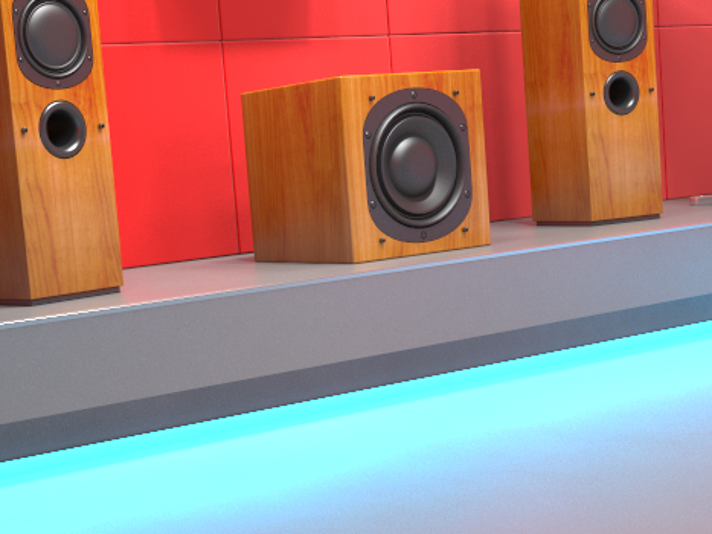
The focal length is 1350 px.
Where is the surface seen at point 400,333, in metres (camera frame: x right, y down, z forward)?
(0.08, 0.12, 2.47)

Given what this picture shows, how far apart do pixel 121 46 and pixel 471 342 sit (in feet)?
3.31

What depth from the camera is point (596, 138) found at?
317cm

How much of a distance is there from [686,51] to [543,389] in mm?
1925

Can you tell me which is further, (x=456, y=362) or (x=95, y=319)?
(x=456, y=362)

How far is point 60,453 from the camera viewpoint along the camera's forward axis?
88.3 inches

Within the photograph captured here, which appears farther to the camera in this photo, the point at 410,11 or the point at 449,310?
the point at 410,11

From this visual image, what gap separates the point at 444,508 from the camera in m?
1.74

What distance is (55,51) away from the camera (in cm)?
230

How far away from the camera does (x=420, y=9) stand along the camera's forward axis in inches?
139

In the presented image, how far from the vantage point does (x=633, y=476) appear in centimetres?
185

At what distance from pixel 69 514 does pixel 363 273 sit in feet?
2.60

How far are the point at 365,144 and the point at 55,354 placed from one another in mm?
844

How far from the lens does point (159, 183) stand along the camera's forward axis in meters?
3.06

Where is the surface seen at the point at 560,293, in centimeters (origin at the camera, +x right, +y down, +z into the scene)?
(40, 5, 272)

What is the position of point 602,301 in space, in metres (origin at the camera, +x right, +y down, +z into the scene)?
(0.49, 0.07, 2.80)

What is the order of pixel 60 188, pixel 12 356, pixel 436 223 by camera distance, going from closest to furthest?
pixel 12 356 → pixel 60 188 → pixel 436 223

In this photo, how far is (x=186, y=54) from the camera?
310 centimetres

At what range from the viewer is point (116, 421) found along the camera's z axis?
7.69ft

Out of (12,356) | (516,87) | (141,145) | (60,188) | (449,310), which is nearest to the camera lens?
(12,356)

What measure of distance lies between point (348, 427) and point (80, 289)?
0.53 meters

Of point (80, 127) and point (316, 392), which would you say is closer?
point (80, 127)

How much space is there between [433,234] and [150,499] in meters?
1.05
